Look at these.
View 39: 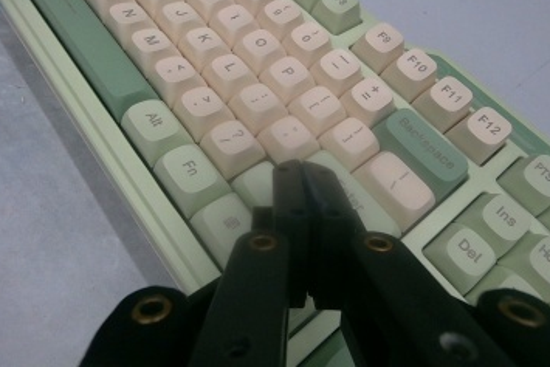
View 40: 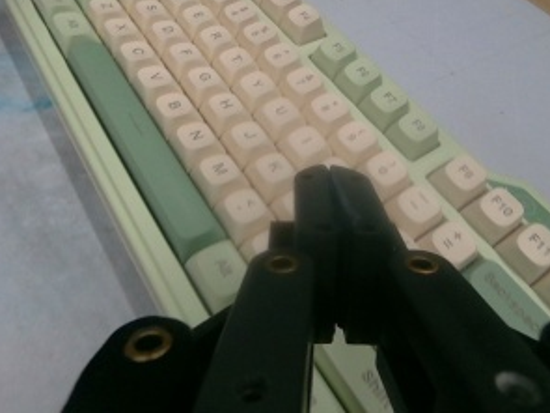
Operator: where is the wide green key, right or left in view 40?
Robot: left
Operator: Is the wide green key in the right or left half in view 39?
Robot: right
